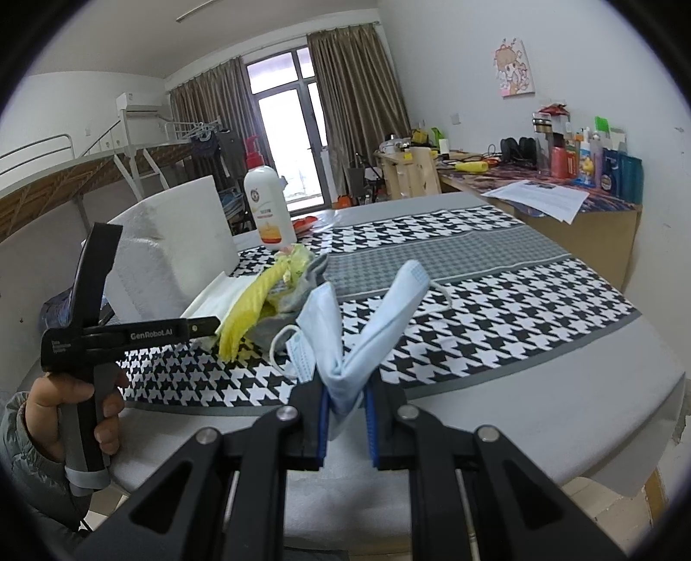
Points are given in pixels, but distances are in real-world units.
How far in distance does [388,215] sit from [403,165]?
1.328 m

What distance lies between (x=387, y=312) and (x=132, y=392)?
11.10 inches

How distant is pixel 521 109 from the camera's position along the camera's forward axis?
835mm

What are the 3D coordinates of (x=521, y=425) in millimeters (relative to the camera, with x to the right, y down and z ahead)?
(103, 77, 116)

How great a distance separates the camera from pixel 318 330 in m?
0.115

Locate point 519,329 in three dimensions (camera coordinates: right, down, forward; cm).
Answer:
(14.0, 2.9, 17.9)

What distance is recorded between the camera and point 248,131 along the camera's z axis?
308.9 centimetres

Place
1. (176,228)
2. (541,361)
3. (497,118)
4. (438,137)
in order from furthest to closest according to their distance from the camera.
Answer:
(438,137)
(497,118)
(176,228)
(541,361)

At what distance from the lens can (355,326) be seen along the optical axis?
230 millimetres

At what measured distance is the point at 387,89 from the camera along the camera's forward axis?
277.1 cm

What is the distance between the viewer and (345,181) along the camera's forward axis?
346.1 cm

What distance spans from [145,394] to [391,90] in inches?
155.05

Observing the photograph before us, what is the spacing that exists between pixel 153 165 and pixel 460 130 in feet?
8.241

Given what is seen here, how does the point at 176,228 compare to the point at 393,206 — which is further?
the point at 393,206

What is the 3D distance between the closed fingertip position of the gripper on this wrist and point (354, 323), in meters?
0.106

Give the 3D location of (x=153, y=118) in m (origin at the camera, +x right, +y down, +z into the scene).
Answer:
(-2.827, -2.582, 2.445)

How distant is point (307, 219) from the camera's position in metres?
0.486

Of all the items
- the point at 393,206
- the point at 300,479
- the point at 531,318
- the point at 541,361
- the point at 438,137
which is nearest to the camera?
the point at 300,479

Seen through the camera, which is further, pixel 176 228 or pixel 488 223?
pixel 488 223

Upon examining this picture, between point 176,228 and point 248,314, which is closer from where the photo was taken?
point 248,314

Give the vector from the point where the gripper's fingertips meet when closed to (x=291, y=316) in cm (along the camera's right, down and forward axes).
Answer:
(-4.7, -1.7, 8.8)

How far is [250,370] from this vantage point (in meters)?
0.208

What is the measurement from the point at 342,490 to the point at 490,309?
186mm

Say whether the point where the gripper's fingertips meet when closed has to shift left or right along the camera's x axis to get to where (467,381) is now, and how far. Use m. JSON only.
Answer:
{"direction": "right", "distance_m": 0.079}

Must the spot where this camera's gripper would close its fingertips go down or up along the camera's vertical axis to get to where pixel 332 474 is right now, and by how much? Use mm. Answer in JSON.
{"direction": "down", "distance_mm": 64}

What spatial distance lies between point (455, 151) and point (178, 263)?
2.096 meters

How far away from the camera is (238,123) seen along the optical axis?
2.999 m
